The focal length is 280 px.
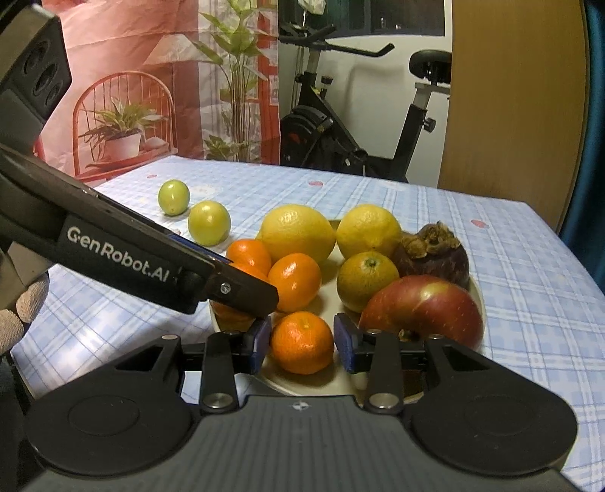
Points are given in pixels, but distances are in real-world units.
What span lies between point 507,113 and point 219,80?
0.989 m

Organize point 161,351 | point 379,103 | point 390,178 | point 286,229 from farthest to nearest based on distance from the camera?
point 379,103
point 390,178
point 286,229
point 161,351

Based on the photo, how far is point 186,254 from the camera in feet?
0.325

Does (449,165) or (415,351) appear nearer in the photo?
(415,351)

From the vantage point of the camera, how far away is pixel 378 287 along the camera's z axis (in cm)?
17.4

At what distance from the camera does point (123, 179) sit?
1.720ft

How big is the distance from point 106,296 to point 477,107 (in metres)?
0.663

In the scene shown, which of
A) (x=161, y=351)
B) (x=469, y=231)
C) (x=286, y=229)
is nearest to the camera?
(x=161, y=351)

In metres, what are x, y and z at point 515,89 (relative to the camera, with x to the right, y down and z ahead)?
(0.410, -0.303, 0.350)

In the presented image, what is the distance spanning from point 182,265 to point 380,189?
1.289ft

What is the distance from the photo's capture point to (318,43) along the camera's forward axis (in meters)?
0.961

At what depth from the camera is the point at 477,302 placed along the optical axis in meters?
0.174

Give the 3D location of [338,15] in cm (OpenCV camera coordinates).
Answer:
(22.7, -134.8, 120.9)

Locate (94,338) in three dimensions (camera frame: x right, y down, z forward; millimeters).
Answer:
(-155, 67, 166)

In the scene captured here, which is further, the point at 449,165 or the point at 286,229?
the point at 449,165

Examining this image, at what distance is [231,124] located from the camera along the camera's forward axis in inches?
42.16

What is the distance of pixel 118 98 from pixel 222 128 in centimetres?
45.0

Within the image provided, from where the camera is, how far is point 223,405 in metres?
0.056

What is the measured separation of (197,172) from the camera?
524 millimetres

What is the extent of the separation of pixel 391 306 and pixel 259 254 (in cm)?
10.9

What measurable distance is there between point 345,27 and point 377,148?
2.518 ft

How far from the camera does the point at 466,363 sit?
0.067 metres

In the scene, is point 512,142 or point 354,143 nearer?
point 512,142
